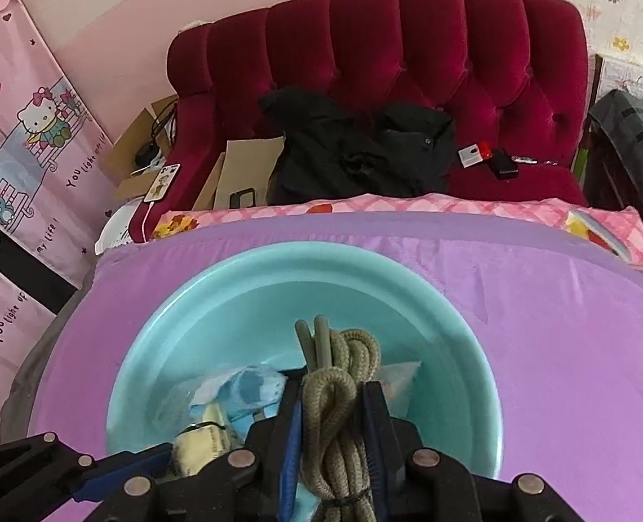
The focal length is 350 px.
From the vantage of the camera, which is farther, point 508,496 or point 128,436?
point 128,436

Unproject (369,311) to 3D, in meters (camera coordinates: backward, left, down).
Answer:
(-0.251, -0.035, 0.037)

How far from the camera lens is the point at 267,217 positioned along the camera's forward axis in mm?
428

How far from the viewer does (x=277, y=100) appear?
87.6 cm

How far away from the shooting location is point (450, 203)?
15.45 inches

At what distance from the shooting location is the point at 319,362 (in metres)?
0.12

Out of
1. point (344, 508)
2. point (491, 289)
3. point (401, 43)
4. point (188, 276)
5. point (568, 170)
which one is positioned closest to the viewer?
point (344, 508)

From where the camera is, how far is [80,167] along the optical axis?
1.16m

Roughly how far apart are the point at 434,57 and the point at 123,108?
47.81 inches

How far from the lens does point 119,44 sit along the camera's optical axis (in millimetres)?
962

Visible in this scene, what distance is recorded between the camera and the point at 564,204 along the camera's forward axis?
1.175ft

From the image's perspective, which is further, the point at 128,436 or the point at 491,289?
the point at 491,289

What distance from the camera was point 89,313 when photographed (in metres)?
0.40

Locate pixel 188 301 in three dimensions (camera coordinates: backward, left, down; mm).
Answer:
(-260, 106, 30)

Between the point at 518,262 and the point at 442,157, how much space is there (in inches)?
23.51

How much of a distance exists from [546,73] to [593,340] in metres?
0.83

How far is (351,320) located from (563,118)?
959 millimetres

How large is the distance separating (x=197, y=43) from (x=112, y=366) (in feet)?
3.17

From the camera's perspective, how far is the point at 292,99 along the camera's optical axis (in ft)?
2.79

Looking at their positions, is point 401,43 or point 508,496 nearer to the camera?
point 508,496

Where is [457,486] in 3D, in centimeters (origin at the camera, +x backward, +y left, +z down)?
(-6.1, -3.0, 5.0)

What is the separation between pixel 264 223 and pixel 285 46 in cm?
70.0

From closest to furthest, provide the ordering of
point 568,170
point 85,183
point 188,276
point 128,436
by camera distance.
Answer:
1. point 128,436
2. point 188,276
3. point 568,170
4. point 85,183
